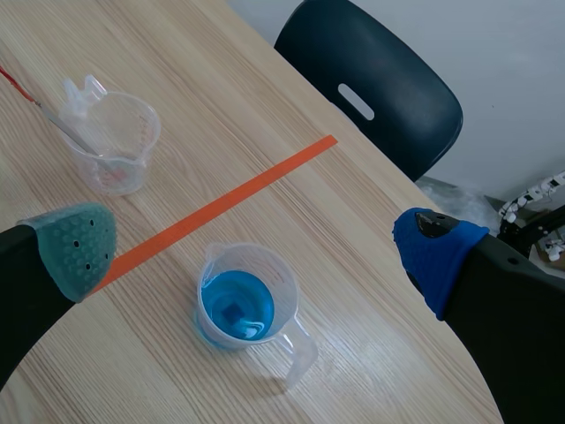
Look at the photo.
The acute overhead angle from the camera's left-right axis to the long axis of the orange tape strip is 44°.
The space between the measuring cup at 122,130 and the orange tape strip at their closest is 5.0 cm.
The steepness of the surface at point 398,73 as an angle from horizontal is 51°.
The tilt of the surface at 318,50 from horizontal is 74°.
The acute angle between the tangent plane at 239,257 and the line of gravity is 8°.
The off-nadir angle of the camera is 36°.
